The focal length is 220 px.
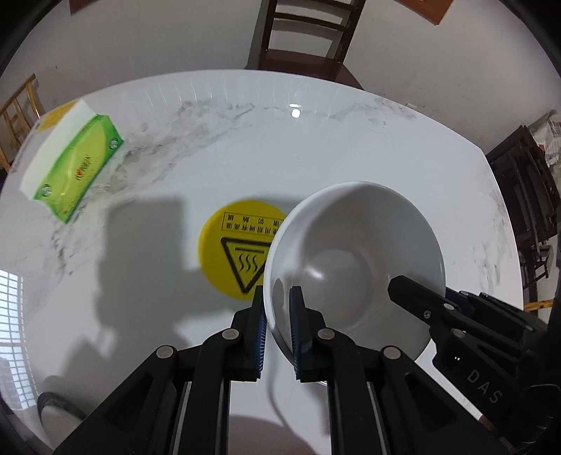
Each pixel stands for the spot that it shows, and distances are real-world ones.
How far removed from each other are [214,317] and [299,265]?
9.2 cm

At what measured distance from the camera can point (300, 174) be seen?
9.39 inches

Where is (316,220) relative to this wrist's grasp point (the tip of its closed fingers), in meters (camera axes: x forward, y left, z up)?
(0.001, -0.023, 0.046)

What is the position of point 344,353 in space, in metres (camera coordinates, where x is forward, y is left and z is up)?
(0.067, -0.023, -0.041)

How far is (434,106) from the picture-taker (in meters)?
0.874

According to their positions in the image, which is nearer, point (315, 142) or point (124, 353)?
point (124, 353)

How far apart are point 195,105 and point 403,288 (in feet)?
1.085

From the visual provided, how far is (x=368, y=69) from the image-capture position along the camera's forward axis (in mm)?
719

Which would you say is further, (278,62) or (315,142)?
(278,62)

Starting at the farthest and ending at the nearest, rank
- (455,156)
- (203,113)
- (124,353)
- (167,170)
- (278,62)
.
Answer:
1. (278,62)
2. (455,156)
3. (203,113)
4. (167,170)
5. (124,353)

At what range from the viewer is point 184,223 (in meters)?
0.199

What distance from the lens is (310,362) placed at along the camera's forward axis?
0.068 metres

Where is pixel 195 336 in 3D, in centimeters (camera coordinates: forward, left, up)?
(16.9, 7.5, -8.8)

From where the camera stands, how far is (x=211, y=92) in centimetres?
26.6

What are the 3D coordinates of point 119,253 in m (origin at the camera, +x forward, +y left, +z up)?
(0.177, 0.164, -0.016)

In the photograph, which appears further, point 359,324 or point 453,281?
point 453,281

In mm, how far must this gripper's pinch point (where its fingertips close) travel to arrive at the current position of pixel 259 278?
67

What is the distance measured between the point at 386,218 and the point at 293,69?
2.381 feet

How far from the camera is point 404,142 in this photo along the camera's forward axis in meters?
0.302

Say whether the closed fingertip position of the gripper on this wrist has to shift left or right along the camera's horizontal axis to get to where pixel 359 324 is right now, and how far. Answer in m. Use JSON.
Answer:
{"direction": "right", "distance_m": 0.063}

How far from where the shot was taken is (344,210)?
134 millimetres

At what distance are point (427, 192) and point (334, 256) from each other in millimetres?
238

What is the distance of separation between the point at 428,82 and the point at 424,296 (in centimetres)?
128.9

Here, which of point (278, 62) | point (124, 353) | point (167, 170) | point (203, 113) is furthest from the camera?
point (278, 62)

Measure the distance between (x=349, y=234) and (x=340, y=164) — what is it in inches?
5.52

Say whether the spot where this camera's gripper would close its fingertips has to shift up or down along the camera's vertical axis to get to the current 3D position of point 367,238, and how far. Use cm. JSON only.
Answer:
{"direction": "up", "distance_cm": 3.4}

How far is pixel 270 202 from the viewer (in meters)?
0.221
